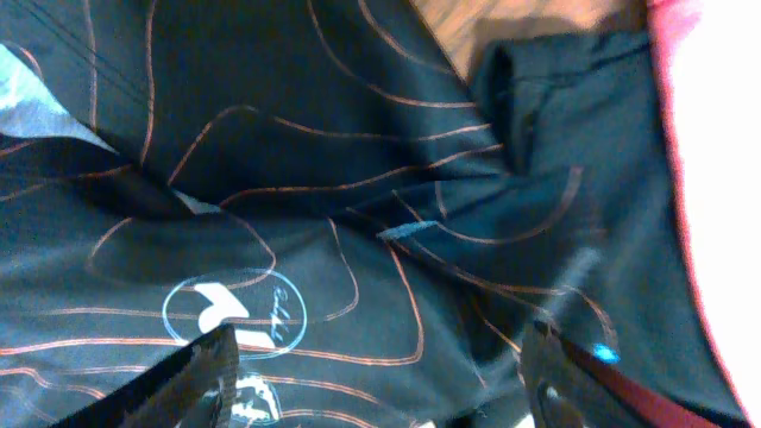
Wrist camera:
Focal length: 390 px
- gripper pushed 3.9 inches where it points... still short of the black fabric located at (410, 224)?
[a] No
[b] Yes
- [a]
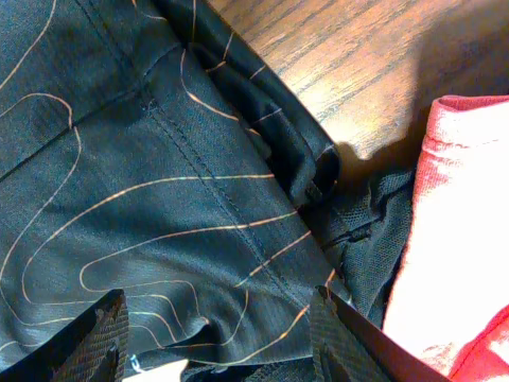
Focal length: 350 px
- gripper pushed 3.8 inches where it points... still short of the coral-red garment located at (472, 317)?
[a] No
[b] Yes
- [a]
